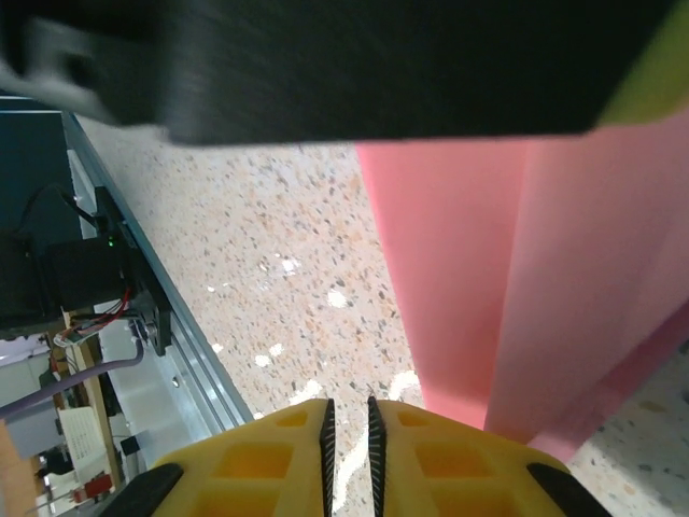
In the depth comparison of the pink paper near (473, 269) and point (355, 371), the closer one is the pink paper near (473, 269).
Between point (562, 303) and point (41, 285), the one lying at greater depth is point (41, 285).
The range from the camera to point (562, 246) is 0.084 m.
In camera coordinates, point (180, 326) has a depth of 0.336 m.
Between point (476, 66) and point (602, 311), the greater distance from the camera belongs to point (602, 311).
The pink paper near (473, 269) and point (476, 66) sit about 0.079 m from each other.
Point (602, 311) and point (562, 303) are 0.008 m apart.
